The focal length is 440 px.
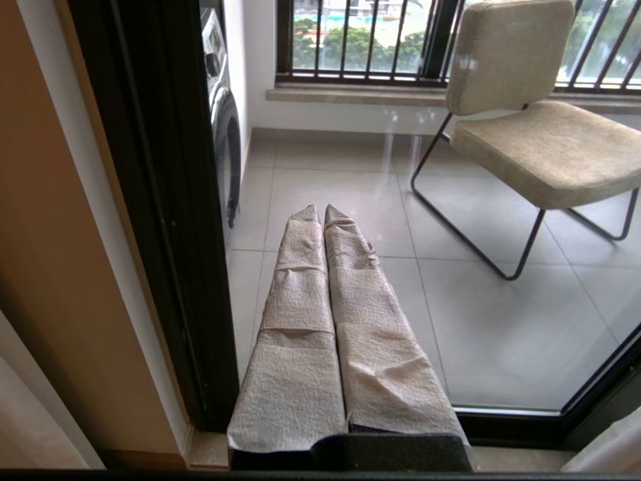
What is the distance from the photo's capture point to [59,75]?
42.9cm

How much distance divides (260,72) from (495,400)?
1482 millimetres

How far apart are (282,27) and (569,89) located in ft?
4.290

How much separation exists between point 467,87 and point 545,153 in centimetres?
34.3

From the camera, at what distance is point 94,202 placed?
0.511m

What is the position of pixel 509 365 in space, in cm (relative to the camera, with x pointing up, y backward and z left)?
(-37.1, -132.8, -55.5)

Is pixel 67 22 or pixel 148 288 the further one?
pixel 148 288

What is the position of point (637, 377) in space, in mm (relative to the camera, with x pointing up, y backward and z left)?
(-283, -940, -649)

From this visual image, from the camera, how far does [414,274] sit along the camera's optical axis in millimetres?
1557

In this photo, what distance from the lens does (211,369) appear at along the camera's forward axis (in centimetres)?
96.5

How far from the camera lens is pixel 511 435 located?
1160 mm

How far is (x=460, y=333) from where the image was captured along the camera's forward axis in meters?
1.402

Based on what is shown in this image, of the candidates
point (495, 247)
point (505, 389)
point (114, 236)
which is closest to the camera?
point (114, 236)

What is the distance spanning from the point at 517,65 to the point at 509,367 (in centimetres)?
103.9

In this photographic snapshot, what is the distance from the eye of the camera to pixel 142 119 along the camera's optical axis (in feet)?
1.853

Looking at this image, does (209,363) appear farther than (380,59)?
No

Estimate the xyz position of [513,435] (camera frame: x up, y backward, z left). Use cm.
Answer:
(-50.7, -116.0, -49.9)

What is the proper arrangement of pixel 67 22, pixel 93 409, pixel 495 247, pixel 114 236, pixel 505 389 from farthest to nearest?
pixel 495 247 → pixel 505 389 → pixel 93 409 → pixel 114 236 → pixel 67 22

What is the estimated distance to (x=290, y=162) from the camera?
75.51 inches

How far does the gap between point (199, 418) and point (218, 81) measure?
821mm

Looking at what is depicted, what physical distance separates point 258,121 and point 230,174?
767 millimetres

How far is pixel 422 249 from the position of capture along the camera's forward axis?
1.648m

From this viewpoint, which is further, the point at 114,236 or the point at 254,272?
the point at 254,272
